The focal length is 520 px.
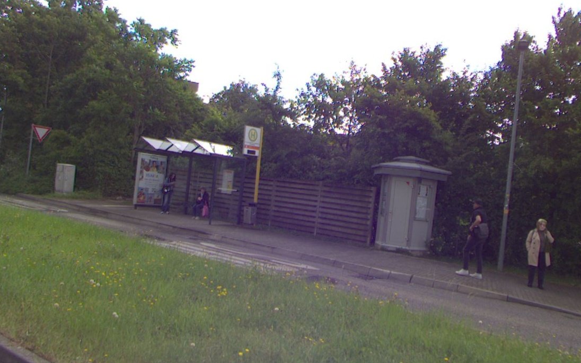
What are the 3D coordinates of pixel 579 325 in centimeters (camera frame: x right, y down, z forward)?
(503, 241, 887)

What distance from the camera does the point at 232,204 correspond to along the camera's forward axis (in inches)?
797

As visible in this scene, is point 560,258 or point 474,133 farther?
point 474,133

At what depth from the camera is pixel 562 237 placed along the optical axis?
15.5 meters

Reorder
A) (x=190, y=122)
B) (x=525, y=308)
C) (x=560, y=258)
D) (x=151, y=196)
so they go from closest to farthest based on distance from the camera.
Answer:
1. (x=525, y=308)
2. (x=560, y=258)
3. (x=151, y=196)
4. (x=190, y=122)

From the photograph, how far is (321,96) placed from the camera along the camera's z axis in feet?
65.6

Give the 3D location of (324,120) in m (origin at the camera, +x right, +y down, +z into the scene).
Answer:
(1.28, -2.22, 19.64)

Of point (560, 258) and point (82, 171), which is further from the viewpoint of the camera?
point (82, 171)

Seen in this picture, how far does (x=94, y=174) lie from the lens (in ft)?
81.9

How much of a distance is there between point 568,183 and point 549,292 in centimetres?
404

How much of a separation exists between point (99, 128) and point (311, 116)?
11.4 metres

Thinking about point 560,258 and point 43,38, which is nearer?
point 560,258

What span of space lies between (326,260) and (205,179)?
9.85m

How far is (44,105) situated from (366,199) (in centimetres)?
2340

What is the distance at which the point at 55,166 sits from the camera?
25277mm

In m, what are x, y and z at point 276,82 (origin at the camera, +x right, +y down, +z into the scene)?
(-0.47, -3.44, 19.06)

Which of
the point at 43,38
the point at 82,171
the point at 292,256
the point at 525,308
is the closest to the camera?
the point at 525,308

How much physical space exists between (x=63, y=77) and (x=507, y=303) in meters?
29.0

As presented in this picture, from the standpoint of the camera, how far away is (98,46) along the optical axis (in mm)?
27552

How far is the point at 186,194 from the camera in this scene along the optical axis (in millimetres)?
21833

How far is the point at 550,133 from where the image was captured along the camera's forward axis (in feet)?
48.0

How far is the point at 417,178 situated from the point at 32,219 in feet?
32.7

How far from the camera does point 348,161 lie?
17.4 metres
